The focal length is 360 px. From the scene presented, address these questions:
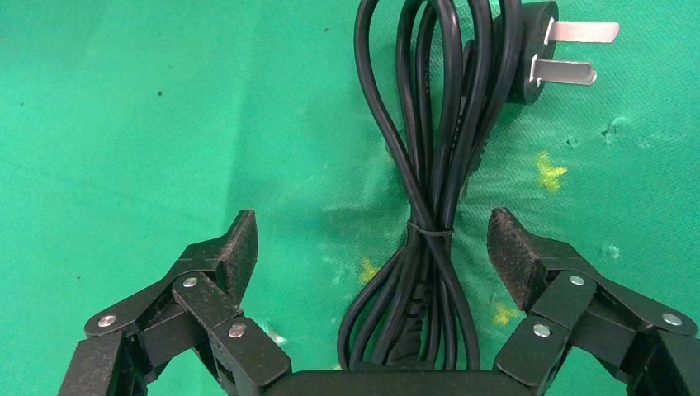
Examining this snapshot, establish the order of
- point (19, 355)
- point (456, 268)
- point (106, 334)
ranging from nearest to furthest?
point (106, 334)
point (456, 268)
point (19, 355)

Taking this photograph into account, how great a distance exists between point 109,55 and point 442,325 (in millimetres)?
265

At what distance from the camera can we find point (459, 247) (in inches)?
7.59

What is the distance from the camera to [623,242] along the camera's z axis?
17.1cm

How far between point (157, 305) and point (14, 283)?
30.0 cm

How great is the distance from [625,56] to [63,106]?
0.335m

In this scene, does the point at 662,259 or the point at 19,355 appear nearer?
the point at 662,259

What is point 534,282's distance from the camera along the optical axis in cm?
12.0

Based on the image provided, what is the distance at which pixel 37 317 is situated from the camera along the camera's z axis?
0.297 meters

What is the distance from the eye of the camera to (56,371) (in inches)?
11.98

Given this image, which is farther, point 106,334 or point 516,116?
point 516,116

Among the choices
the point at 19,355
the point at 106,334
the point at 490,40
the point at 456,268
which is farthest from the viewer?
the point at 19,355

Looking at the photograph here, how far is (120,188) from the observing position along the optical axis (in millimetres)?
249

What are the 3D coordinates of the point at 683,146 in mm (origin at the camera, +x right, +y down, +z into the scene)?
(147, -25, 158)

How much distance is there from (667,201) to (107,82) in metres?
0.324

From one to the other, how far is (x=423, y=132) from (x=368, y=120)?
0.121ft

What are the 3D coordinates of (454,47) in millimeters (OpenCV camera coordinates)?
(41, -61, 140)

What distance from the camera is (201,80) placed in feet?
0.711

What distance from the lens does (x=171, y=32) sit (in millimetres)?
217

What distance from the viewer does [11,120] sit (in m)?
0.264

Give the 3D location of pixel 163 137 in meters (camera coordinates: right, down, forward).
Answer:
(-0.122, -0.042, 0.232)

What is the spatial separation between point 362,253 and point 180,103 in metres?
0.147

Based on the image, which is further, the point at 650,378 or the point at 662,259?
the point at 662,259
